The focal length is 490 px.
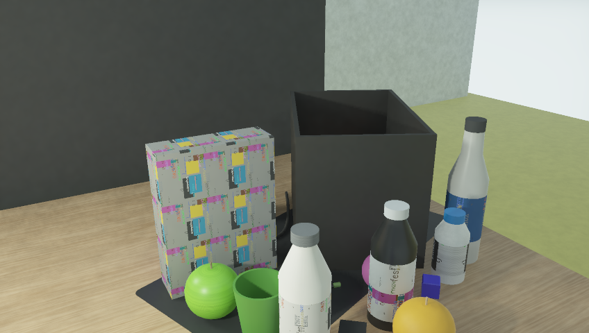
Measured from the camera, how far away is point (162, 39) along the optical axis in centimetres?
105.5

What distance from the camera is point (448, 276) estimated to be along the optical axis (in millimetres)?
722

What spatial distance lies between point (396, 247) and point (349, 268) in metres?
0.188

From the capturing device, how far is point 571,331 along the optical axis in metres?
0.628

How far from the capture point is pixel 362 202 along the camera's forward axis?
0.722 m

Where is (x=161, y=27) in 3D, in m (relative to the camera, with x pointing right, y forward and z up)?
(-0.285, 1.046, 0.298)

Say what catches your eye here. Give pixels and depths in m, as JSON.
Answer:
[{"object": "bottle", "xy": [391, 266], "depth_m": 0.596}, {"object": "cube", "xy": [430, 286], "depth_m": 0.688}, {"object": "box", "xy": [213, 202], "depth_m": 0.679}]

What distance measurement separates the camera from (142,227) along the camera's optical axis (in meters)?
0.902

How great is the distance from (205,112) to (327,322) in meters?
0.734

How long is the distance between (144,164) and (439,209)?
65.5cm

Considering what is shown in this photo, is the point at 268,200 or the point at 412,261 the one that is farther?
the point at 268,200

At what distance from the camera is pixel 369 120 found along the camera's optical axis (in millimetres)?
982

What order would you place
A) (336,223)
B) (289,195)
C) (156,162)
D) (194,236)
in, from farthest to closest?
1. (289,195)
2. (336,223)
3. (194,236)
4. (156,162)

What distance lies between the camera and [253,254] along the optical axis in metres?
0.740

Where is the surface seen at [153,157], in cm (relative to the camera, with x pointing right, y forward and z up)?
(-18.3, 63.2, 1.1)

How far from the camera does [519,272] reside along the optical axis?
754mm

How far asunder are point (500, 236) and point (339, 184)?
0.345 metres

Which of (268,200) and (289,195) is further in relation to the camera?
(289,195)
